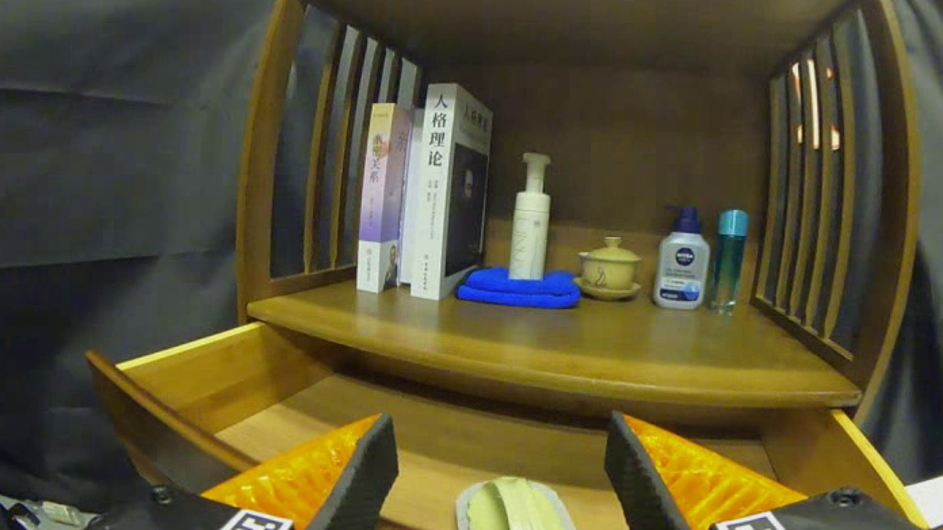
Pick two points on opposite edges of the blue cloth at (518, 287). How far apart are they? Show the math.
True size ~ 12.9 cm
Edges: (463, 283), (579, 292)
Apparent size = sqrt((579 - 463)**2 + (292 - 283)**2) = 116 px
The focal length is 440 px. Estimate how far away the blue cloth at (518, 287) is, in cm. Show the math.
Depth = focal length * true size / apparent size = 440 * 12.9 / 116 = 48.9 cm
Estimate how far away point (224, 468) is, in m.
0.156
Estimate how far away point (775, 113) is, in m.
0.509
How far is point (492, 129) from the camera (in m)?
0.643
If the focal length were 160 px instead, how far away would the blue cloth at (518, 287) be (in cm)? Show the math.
Depth = focal length * true size / apparent size = 160 * 12.9 / 116 = 17.8 cm
